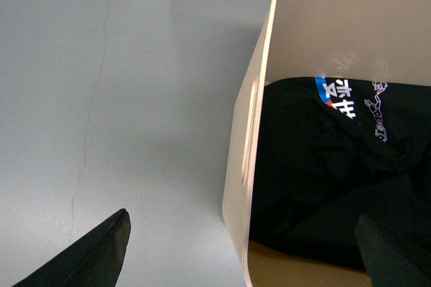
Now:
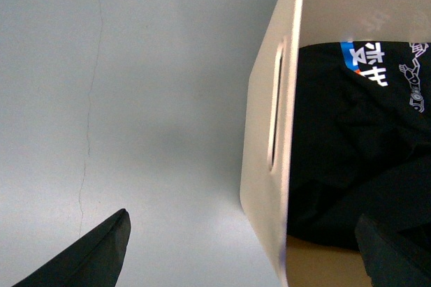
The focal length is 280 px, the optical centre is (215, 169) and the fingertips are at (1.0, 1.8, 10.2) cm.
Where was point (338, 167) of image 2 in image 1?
[309, 186]
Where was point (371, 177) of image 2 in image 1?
[339, 196]
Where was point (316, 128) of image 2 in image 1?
[291, 151]
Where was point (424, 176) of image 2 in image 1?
[384, 197]
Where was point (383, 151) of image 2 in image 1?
[348, 173]
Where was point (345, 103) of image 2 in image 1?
[317, 130]
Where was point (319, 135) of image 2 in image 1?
[293, 157]
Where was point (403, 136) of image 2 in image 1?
[364, 161]
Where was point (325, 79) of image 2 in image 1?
[301, 108]
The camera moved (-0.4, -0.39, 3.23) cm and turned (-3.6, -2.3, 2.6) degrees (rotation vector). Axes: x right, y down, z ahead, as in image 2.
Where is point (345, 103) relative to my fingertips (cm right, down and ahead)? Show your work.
Same point in image 1: (317, 130)
Lens distortion: small
Without the rotation = (317, 130) rotated by (3.6, 2.3, -2.6) degrees = (329, 106)
Parallax in x = 329 - 345 = -16 px
Pixels from centre = 329 - 215 = 114 px
Depth = (focal length * move right - pixels from centre * move ahead) / parallax = (280 * (-0.4) - 114 * 3.23) / (-16) = (-112 - 368.22) / (-16) = -480.22 / (-16) = 30.0 cm
Right of the camera: about 14.1 cm
Down from the camera: about -7.1 cm
From the fingertips = (right, down, depth) - fingertips = (14.1, -7.1, 30.0) - (1.0, 1.8, 10.2) = (13.1, -8.9, 19.8) cm
Between the fingers? no
